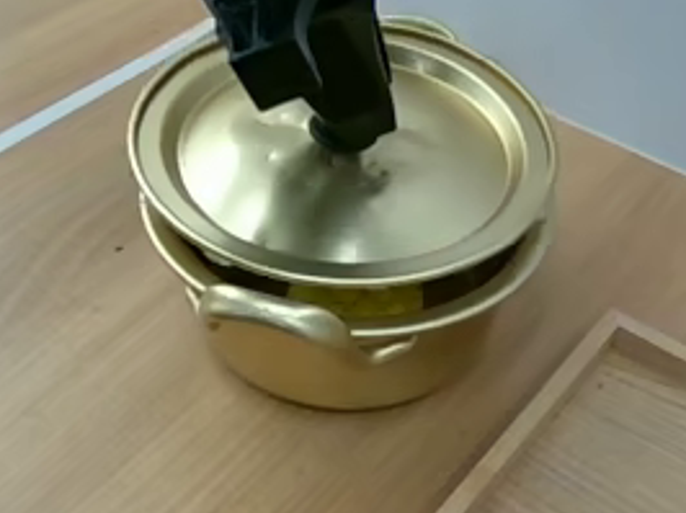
The lid located at (344, 168) — depth (centimeters)?
It's about 39.8 centimeters away.
What is the distance between the point at (468, 106) and the lid located at (344, 168), measured point to point (centimeters)?
That's roughly 7.2 centimeters.
For the pot located at (352, 344) and the point at (468, 153), whose distance to the camera is larger?
The point at (468, 153) is the more distant one.
Measure the straight-line distance from the pot located at (352, 344) to the point at (328, 483). I need it in centimeters.
That's roughly 6.8 centimeters.
Along the viewing direction, how far away is the point at (468, 106) (centimeters)?
43.6 centimeters, roughly.
What distance separates the point at (99, 135) from the camera (centimeters)?
Depth: 55.9 centimeters.
For this photo, is the point at (555, 357) or the point at (424, 344) closer to the camera?
The point at (424, 344) is in front.
Estimate the real-world distance between the point at (424, 344) and the point at (679, 357). I need it in centimeters.
11.6 centimeters or so.
